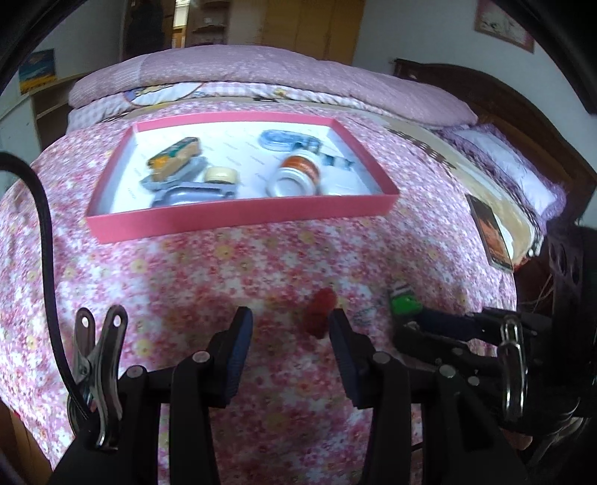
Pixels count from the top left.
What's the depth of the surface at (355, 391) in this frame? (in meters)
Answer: 0.069 m
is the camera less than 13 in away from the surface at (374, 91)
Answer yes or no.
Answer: no
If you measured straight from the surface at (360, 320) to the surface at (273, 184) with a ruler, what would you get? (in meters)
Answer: 0.128 m
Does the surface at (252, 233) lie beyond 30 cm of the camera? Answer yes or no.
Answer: no
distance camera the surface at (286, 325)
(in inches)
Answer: 5.6 in
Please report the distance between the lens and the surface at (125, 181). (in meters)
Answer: 0.184 m
